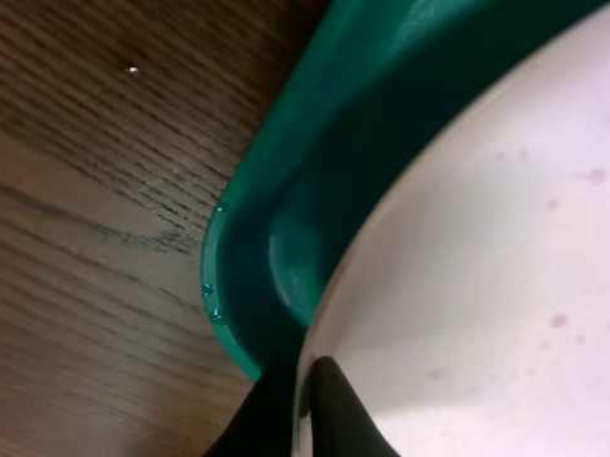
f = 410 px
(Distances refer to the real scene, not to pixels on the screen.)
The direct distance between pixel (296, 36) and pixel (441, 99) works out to 34 millimeters.
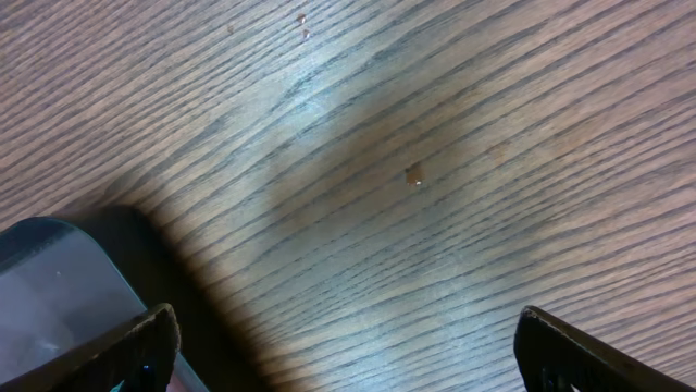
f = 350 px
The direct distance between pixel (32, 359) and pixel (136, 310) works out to 75 millimeters.
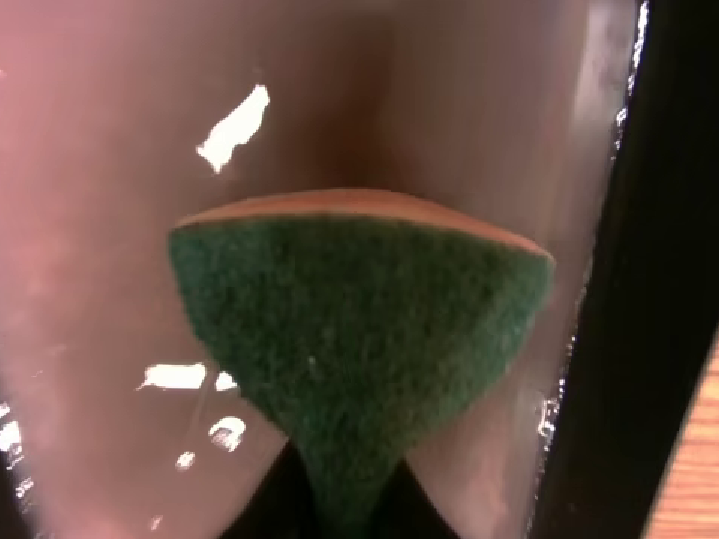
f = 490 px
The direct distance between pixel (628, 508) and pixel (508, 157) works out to 96 millimeters.
